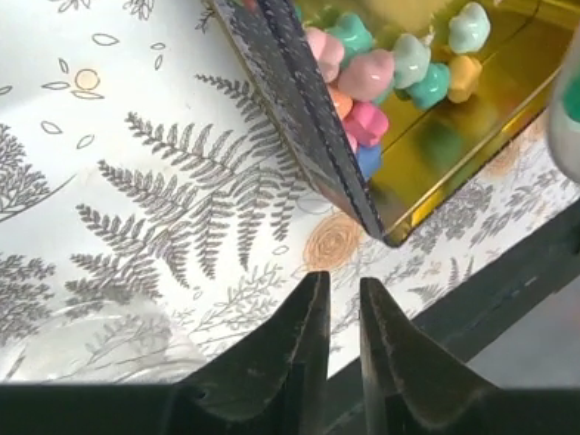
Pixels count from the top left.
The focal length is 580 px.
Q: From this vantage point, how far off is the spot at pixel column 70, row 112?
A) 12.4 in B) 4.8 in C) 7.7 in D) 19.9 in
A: C) 7.7 in
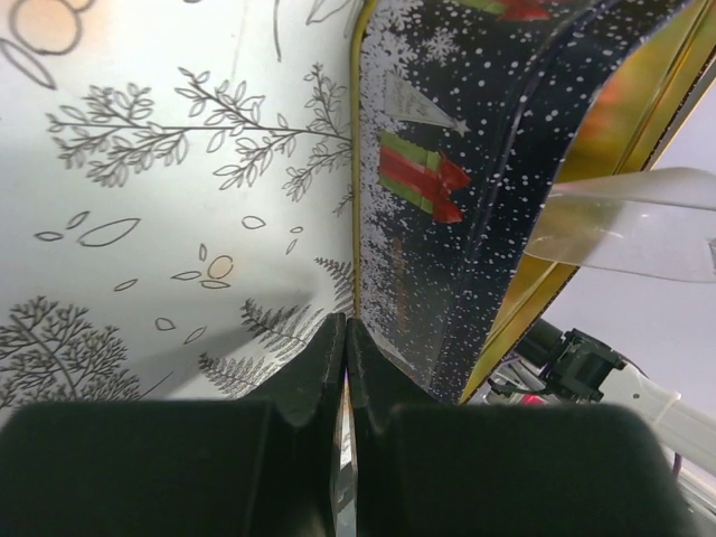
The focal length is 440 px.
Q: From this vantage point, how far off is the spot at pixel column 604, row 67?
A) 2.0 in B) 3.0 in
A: B) 3.0 in
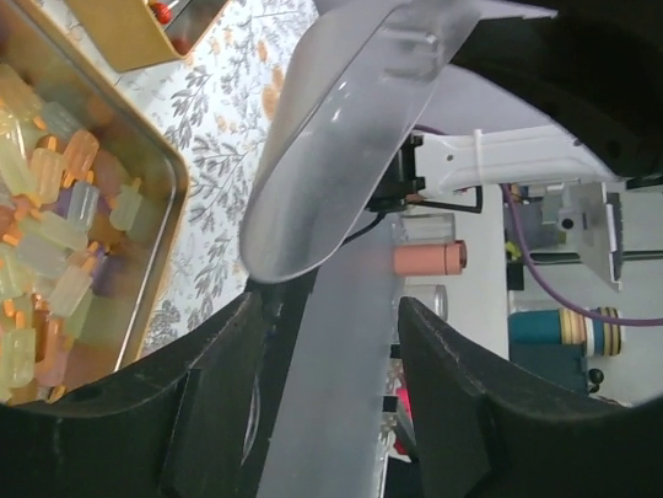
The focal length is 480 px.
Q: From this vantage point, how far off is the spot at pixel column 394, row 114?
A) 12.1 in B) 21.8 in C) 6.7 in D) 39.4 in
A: C) 6.7 in
